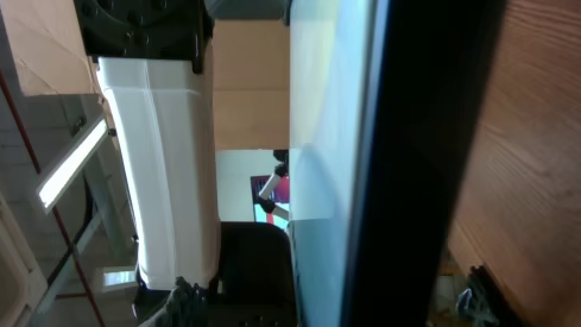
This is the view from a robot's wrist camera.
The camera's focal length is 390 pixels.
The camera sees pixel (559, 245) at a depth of 42 cm.
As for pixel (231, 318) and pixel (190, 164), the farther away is pixel (231, 318).
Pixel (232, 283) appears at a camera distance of 31 cm.
